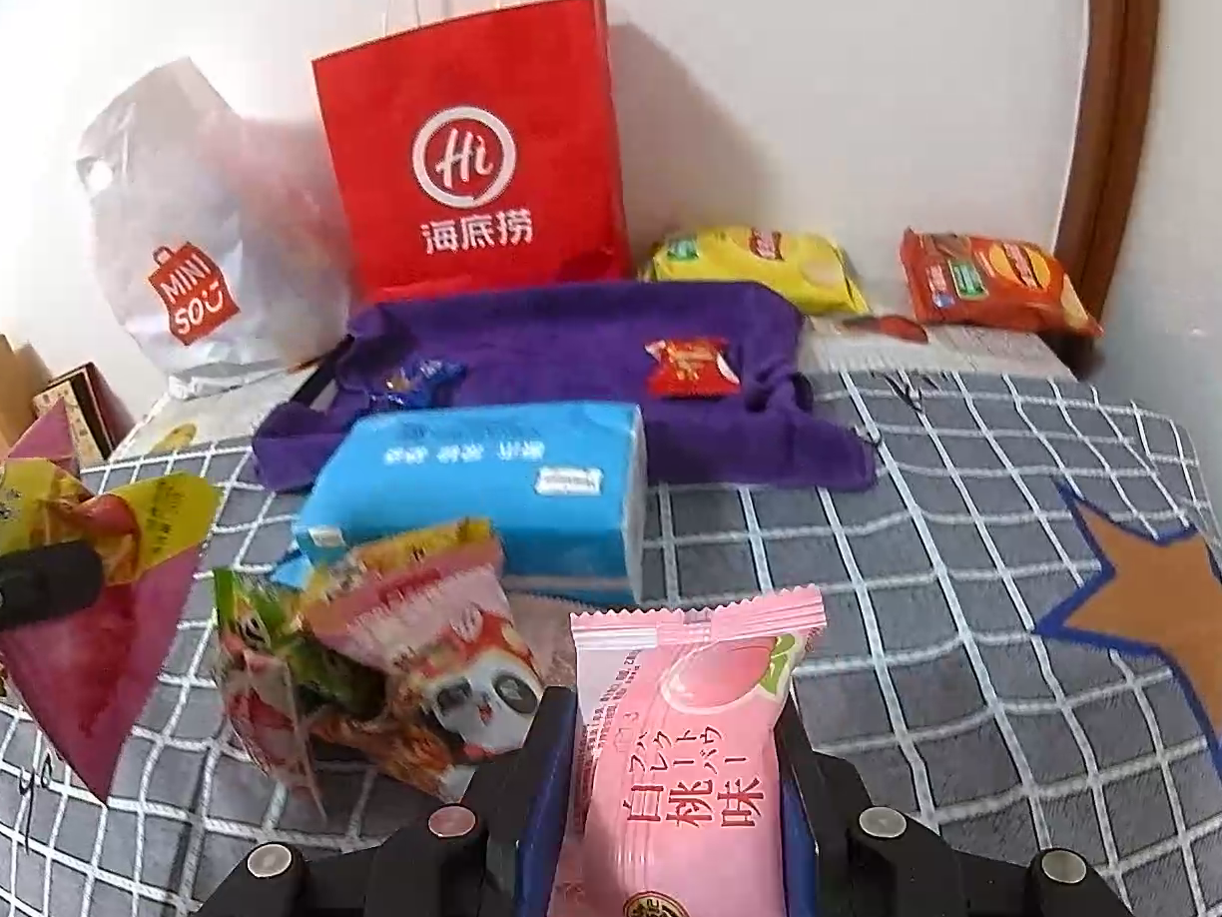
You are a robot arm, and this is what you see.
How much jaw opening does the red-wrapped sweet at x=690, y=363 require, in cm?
Maybe 5.3 centimeters.
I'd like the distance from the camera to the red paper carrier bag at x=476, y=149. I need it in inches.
The camera is 14.8 inches from the red paper carrier bag at x=476, y=149.
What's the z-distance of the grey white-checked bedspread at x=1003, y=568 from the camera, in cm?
27.5 centimeters from the camera.
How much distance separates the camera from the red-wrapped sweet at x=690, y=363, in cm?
The red-wrapped sweet at x=690, y=363 sits about 37.2 centimeters away.
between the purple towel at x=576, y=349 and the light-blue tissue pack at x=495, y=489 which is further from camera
The purple towel.
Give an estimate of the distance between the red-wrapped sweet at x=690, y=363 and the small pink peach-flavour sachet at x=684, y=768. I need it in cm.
My estimate is 31.7 centimeters.
